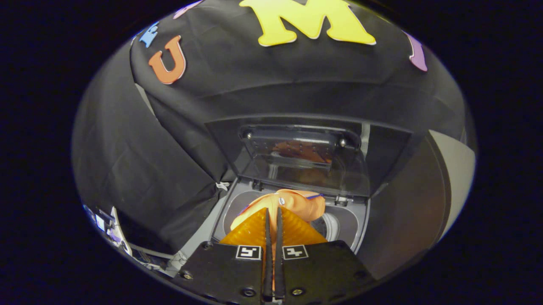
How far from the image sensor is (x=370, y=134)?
0.151m

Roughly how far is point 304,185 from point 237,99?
47.6 centimetres

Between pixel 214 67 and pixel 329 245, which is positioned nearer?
pixel 329 245

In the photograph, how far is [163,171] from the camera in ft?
2.389

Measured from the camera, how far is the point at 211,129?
0.247 meters

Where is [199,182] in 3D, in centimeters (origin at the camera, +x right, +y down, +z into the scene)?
(-62.7, 26.6, 98.5)

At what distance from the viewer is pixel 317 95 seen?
1.456 feet

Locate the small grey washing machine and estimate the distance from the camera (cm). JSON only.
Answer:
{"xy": [358, 220], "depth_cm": 22.6}

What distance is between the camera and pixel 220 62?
0.366 metres

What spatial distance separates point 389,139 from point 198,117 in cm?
80.6

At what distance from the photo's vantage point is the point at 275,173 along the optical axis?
0.972 feet

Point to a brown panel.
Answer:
[407, 203]

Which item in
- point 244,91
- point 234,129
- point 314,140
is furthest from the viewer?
point 244,91

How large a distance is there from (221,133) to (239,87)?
13.40 inches

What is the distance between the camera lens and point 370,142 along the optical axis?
0.530 ft

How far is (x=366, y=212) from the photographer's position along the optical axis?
0.745 feet

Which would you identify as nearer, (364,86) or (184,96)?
(364,86)

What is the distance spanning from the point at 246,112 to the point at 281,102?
173 mm

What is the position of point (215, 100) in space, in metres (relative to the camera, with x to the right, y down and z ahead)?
(-0.275, -0.285, 0.541)
